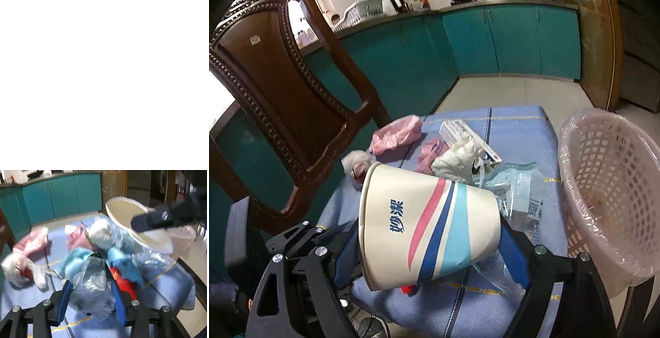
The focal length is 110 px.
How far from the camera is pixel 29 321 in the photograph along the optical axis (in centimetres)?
5.5

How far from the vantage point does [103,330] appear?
120 mm

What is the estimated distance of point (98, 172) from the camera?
1351 millimetres

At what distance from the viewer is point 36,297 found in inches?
5.95

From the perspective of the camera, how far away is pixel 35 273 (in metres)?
0.172

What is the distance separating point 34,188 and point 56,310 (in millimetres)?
1731

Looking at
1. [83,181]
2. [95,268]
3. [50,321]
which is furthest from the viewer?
[83,181]

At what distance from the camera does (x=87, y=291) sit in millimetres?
103

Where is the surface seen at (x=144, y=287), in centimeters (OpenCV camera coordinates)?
(7.5, 5.8, 17.6)

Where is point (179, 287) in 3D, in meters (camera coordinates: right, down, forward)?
(0.156, 0.064, 0.168)

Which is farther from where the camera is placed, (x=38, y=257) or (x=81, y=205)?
(x=81, y=205)

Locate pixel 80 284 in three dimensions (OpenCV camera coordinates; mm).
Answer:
(-23, 32, 105)

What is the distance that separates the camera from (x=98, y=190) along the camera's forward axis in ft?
5.032

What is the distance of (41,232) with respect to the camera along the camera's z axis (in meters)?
0.253

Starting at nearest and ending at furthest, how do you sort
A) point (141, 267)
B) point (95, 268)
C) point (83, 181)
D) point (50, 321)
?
1. point (50, 321)
2. point (95, 268)
3. point (141, 267)
4. point (83, 181)

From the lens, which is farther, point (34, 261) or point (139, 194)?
point (139, 194)

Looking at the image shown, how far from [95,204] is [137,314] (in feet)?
6.072

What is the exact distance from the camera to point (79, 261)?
159 millimetres

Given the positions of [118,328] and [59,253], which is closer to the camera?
[118,328]

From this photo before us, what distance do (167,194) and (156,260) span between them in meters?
3.863

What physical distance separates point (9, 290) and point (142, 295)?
0.261 m

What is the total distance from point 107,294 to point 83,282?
2.8 centimetres

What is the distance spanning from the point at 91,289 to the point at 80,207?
1.752 metres
